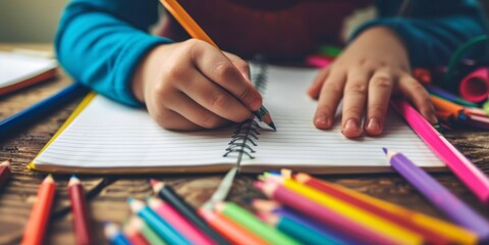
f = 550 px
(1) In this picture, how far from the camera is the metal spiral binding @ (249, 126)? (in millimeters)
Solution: About 404 millimeters
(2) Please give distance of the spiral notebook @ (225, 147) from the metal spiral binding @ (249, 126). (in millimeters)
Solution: About 32 millimeters
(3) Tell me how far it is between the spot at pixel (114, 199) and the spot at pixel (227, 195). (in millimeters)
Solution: About 69 millimeters
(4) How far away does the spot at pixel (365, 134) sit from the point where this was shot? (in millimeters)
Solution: About 406 millimeters
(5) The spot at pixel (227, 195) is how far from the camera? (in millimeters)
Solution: About 335 millimeters
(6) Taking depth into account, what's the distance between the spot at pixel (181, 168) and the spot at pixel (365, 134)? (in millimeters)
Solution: About 140 millimeters
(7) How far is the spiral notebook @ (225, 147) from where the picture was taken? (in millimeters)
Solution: About 380 millimeters
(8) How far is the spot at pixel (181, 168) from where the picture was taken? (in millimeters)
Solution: About 359 millimeters
